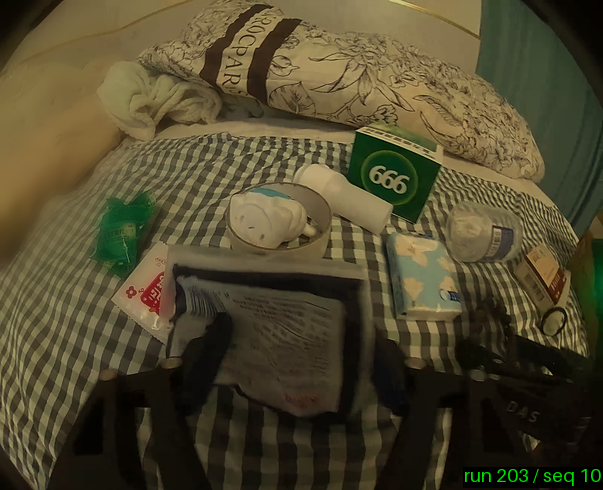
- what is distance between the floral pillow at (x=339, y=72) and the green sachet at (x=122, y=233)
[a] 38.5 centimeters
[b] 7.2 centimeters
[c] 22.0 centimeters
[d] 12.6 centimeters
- [a] 38.5 centimeters
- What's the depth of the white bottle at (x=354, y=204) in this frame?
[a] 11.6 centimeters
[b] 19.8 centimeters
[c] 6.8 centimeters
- [b] 19.8 centimeters
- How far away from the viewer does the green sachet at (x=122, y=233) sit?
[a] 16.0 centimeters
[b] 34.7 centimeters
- [a] 16.0 centimeters
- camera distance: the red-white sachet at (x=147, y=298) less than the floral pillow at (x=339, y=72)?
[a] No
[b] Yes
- [b] Yes
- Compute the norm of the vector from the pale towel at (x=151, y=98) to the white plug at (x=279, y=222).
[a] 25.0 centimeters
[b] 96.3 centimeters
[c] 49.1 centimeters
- [c] 49.1 centimeters
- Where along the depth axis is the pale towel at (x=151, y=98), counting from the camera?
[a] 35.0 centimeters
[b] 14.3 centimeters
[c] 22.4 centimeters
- [a] 35.0 centimeters
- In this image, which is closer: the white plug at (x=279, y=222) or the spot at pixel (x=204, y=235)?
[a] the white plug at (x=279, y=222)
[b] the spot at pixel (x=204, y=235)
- [a] the white plug at (x=279, y=222)
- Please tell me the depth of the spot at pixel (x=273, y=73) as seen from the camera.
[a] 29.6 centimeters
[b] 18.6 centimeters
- [a] 29.6 centimeters
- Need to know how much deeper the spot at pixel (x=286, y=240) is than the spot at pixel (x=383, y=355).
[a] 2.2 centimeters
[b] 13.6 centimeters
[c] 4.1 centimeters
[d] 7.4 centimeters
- [d] 7.4 centimeters
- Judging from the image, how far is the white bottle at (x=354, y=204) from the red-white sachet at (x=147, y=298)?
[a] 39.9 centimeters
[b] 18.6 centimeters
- [b] 18.6 centimeters
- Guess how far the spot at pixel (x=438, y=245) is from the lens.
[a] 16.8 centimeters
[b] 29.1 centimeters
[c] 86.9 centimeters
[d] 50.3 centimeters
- [a] 16.8 centimeters
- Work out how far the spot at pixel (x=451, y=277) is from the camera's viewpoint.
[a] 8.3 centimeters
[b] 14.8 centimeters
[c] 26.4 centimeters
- [b] 14.8 centimeters
